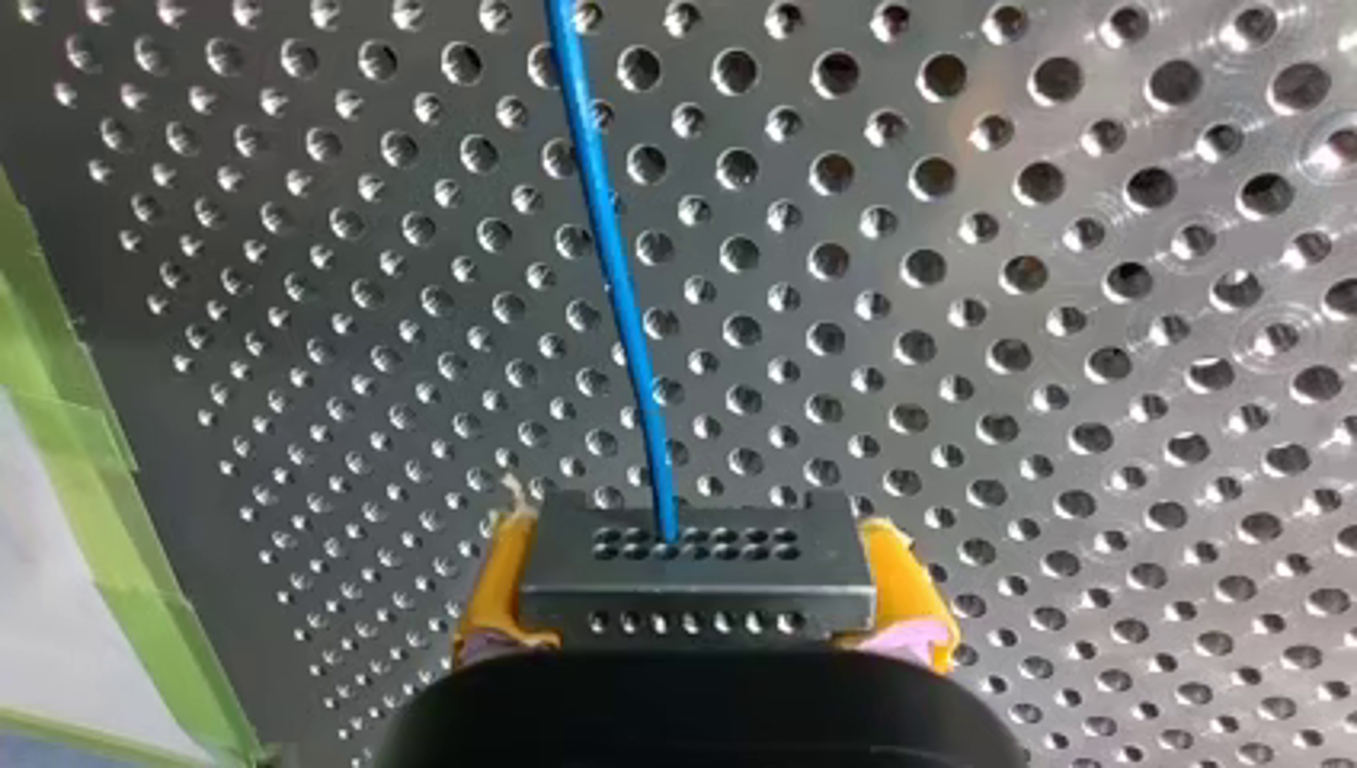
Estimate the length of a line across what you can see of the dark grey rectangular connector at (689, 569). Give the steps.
Physical size ≈ 3.8 cm
Edges: (526, 569), (868, 569)
Apparent size = 868 - 526 = 342 px
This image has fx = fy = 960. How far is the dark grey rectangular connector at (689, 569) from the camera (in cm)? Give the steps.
Distance = focal length · physical size / apparent size = 960 · 3.8 / 342 = 10.7 cm
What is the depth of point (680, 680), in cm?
8.2
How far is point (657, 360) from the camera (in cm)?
24.0
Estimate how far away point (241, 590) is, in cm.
35.3
